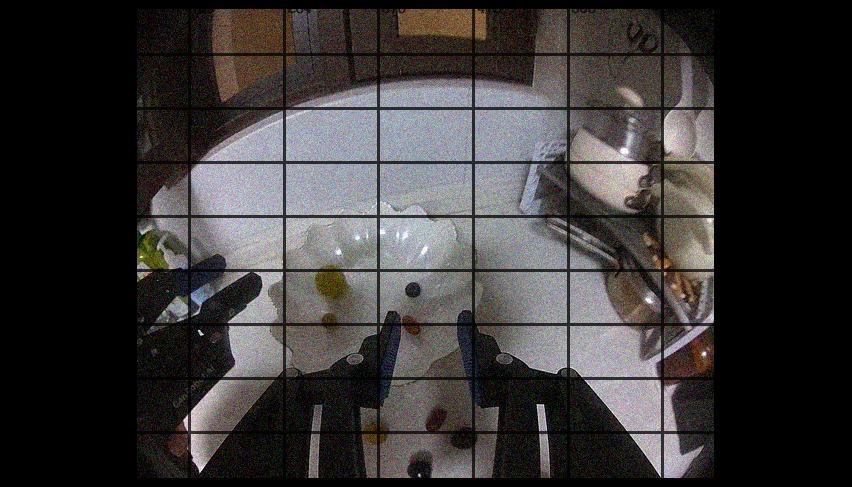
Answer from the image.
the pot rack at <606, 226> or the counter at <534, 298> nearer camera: the pot rack
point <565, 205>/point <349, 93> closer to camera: point <349, 93>
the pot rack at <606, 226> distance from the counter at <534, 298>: 15.8 cm
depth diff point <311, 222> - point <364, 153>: 5.5 cm
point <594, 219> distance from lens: 37.6 cm
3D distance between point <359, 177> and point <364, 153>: 4.5 cm
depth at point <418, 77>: 28.5 cm
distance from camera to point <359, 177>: 34.0 cm
